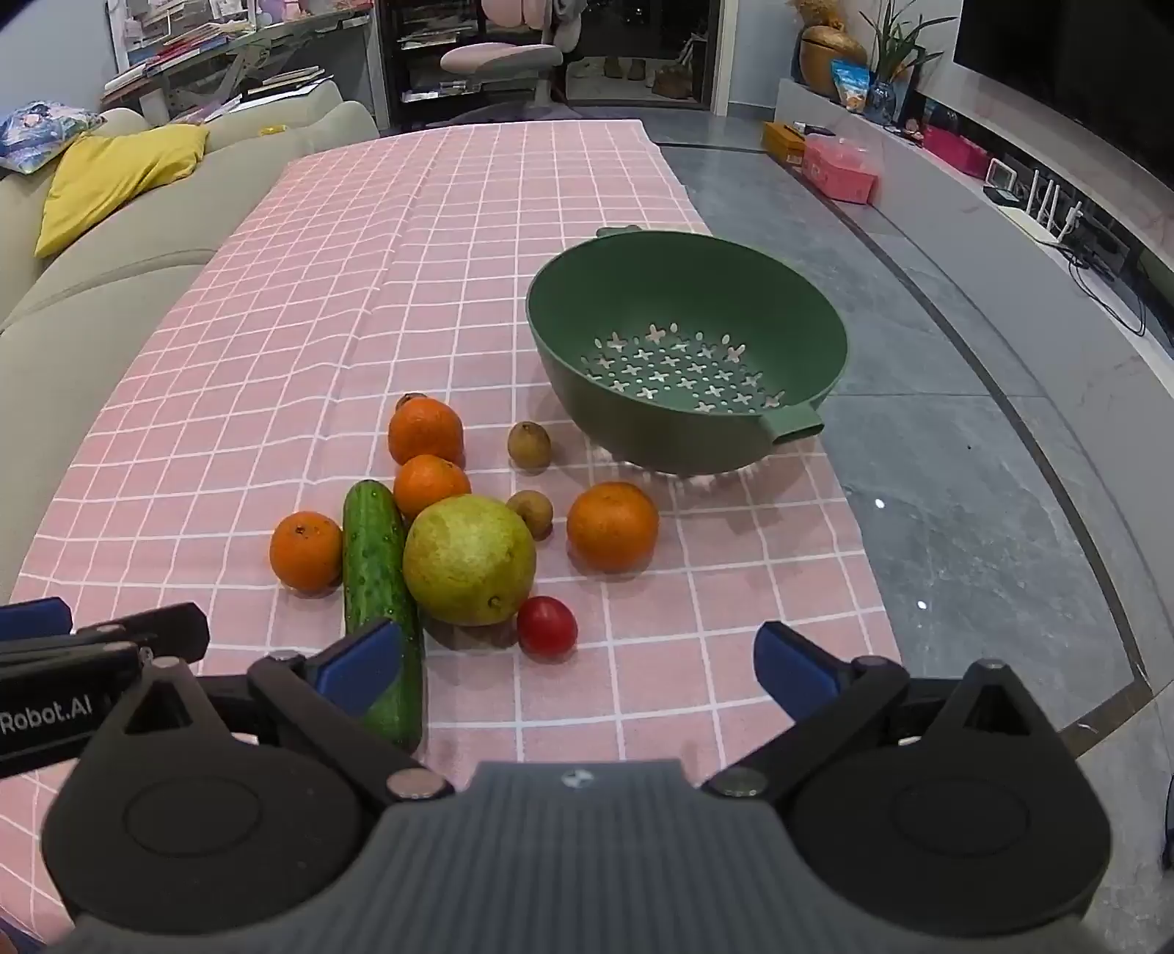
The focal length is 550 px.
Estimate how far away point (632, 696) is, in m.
0.253
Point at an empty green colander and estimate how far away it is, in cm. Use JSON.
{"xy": [815, 323], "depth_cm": 33.3}
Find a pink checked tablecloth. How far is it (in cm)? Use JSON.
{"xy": [293, 309], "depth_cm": 46.1}
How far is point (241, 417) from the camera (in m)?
0.371
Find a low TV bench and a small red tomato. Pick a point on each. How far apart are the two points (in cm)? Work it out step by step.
Low TV bench: pixel (979, 260), depth ≈ 119.2 cm
Small red tomato: pixel (547, 624), depth ≈ 25.1 cm
Gap across the image ≈ 140.2 cm
Depth gap = 119.2 - 25.1 = 94.1 cm
Total distance = √(gap across the image² + depth gap²) = √(140.2² + 94.1²) = 168.9 cm
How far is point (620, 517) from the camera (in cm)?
27.2
